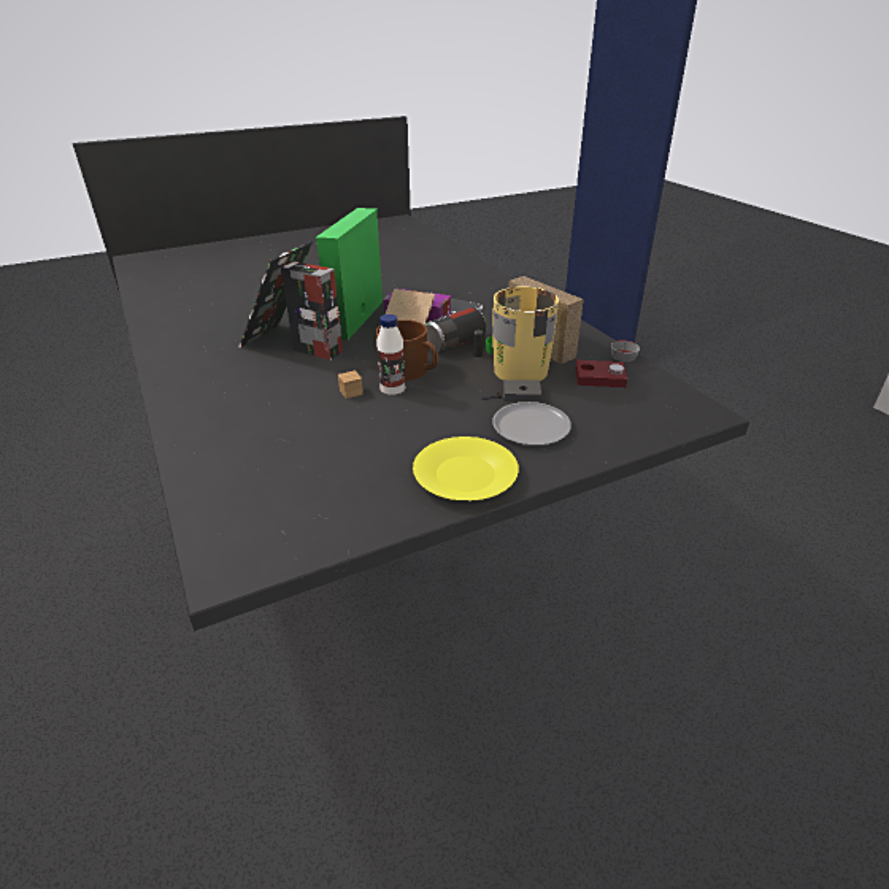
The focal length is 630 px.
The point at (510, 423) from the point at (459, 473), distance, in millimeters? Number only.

167

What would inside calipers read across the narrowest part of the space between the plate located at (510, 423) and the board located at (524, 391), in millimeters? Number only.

17

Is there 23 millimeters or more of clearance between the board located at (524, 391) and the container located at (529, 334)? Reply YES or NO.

NO

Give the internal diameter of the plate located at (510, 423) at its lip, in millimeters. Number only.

124

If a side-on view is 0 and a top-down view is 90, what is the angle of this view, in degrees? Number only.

35

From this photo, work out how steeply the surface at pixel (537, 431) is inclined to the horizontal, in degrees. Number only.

0

